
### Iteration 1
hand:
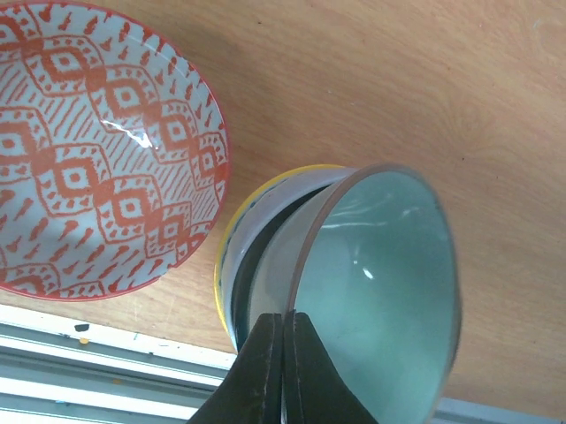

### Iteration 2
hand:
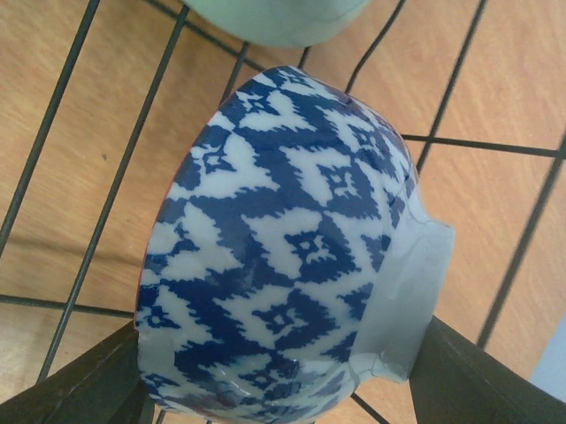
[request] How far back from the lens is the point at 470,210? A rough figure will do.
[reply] The point at 470,210 sits about 30 cm away.

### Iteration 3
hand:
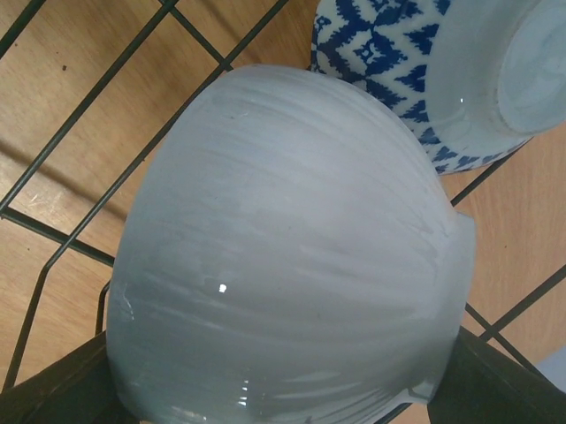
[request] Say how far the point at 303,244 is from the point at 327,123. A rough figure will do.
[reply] My estimate is 3 cm.
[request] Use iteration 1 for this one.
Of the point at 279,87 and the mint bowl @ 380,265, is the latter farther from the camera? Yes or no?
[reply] No
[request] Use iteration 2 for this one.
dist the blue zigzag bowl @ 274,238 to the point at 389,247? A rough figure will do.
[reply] I'd say 3 cm.
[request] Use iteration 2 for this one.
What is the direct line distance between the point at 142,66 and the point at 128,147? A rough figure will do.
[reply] I'd say 4 cm.
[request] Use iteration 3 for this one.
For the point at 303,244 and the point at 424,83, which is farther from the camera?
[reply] That would be the point at 424,83.
